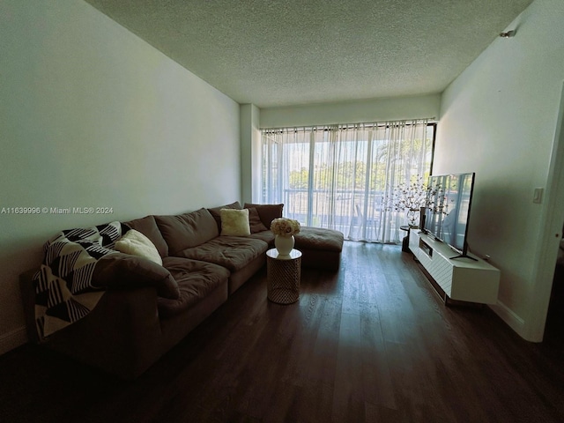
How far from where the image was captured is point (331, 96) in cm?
398

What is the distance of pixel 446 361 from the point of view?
1.55 metres

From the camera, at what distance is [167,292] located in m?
1.43

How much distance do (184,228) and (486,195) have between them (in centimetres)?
330

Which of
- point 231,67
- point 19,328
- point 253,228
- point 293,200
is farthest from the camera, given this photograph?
point 293,200

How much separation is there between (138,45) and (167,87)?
463 millimetres

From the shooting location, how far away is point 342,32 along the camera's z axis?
222 centimetres

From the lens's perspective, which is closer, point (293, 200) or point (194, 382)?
point (194, 382)

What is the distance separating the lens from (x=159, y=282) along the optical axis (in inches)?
54.6

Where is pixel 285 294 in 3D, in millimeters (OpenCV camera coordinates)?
(41, 855, 2367)

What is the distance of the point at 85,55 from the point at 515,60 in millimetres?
3687

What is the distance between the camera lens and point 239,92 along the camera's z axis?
3.87 metres

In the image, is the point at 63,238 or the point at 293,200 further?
the point at 293,200

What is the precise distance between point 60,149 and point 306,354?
2.38m

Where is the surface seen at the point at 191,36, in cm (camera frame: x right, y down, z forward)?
(-92, -177, 234)

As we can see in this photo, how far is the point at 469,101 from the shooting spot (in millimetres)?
2842

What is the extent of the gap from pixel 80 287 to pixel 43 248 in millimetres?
727

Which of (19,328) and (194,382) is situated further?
(19,328)

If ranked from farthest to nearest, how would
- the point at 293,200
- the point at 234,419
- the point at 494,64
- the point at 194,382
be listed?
the point at 293,200 → the point at 494,64 → the point at 194,382 → the point at 234,419

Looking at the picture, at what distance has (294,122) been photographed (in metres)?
4.60

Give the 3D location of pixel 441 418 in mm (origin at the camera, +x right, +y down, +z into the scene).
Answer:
(811, 1054, 1177)

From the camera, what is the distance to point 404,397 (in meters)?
1.29

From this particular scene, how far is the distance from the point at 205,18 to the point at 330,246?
2735 mm
